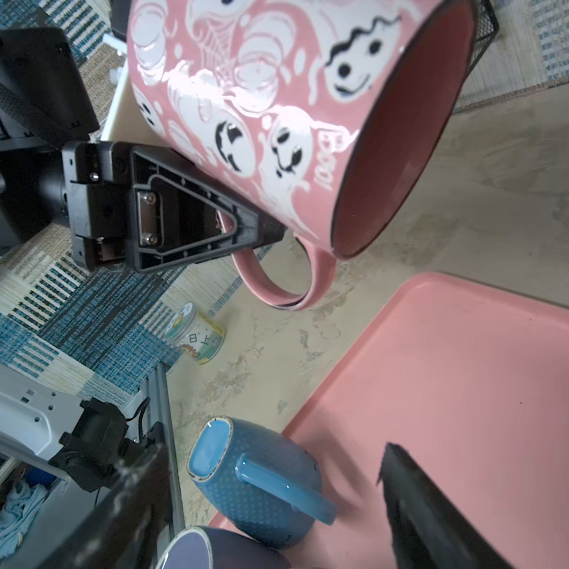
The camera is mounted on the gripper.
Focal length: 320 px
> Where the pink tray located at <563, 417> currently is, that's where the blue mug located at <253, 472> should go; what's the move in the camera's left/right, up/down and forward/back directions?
Right 8.1 inches, then up 2.2 inches, then back 1.5 inches.
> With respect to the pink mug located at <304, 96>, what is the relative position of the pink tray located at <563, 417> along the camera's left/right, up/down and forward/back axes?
Right 7.1 inches, then down 5.2 inches, then forward 4.8 inches.
